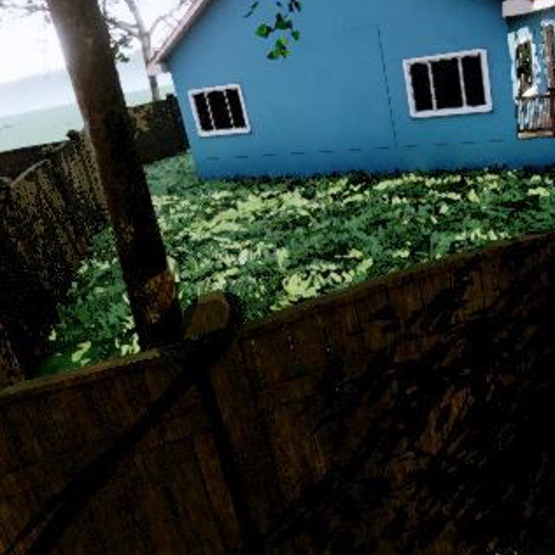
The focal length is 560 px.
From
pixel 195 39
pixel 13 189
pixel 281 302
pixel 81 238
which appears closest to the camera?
pixel 281 302

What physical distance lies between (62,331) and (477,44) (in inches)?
388

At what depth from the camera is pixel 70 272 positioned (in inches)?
463

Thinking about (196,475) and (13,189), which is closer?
(196,475)

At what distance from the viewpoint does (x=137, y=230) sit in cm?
636

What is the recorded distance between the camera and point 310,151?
1511 centimetres

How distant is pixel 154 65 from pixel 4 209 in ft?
30.1

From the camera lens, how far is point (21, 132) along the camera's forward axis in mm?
57077

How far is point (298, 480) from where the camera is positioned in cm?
367

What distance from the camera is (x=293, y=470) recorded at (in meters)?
3.63

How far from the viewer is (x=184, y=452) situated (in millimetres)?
3458

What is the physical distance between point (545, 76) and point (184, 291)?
11.5 meters

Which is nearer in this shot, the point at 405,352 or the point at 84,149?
the point at 405,352

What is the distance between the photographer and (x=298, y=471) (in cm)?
364

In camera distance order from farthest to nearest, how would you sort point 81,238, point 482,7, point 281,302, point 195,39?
1. point 195,39
2. point 81,238
3. point 482,7
4. point 281,302

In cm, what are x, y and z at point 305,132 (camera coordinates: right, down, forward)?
(79, -399, 1491)

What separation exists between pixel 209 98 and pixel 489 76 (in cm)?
830

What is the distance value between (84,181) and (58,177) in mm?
2694

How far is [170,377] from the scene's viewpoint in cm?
328

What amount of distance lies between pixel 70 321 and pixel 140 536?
7.12m

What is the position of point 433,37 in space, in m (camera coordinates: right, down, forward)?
(3.53, -5.46, 11.75)

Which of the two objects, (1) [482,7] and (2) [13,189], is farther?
(1) [482,7]

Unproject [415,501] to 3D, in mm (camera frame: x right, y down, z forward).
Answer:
(949, 1470, 3893)
